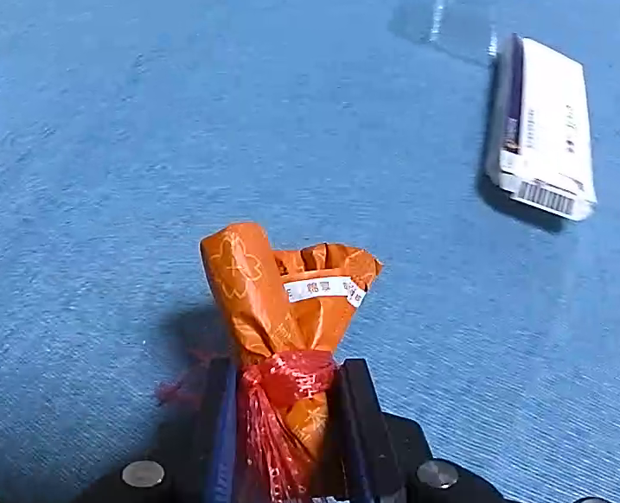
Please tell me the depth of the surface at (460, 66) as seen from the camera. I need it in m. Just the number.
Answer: 0.273
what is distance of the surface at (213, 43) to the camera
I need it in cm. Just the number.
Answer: 25.9
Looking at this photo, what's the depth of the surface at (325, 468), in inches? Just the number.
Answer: 4.2
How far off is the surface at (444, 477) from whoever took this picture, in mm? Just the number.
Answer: 79
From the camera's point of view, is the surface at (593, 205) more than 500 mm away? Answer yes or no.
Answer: No.
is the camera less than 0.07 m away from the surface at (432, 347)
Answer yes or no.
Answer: No.
